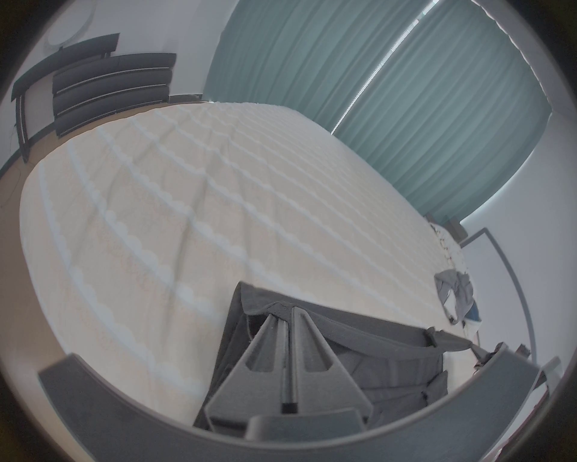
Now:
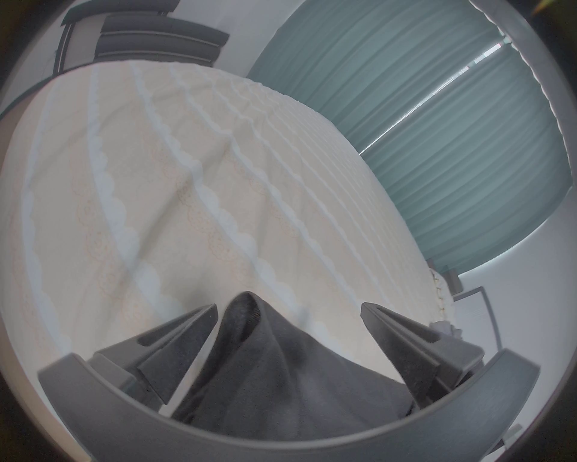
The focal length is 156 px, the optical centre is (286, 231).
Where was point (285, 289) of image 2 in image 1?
[273, 275]
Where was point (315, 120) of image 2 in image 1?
[278, 117]
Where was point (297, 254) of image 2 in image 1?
[278, 248]
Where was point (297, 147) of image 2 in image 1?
[263, 157]
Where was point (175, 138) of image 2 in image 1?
[166, 191]
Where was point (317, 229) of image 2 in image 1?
[292, 224]
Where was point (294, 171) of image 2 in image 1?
[264, 181]
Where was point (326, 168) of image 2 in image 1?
[294, 165]
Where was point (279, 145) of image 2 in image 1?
[246, 163]
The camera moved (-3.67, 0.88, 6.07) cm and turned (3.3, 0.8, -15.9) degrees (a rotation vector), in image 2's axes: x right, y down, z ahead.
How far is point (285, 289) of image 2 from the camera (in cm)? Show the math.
In image 1: (273, 275)
Lens distortion: small
With the camera's turn undone = (273, 275) rotated by (-3.3, -0.8, 15.9) degrees = (258, 279)
Shift in x = 258 - 285 = -27 px
Pixels from centre = 258 - 286 = -28 px
Depth = (focal length * move right - pixels from centre * move ahead) / shift = (156 * (-3.67) - (-28) * 6.07) / (-27) = (-572.52 - (-169.96)) / (-27) = -402.56 / (-27) = 14.9 cm
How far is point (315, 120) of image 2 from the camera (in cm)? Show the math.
In image 1: (278, 117)
Lens distortion: too large to triangulate
Estimated depth: about 64.1 cm
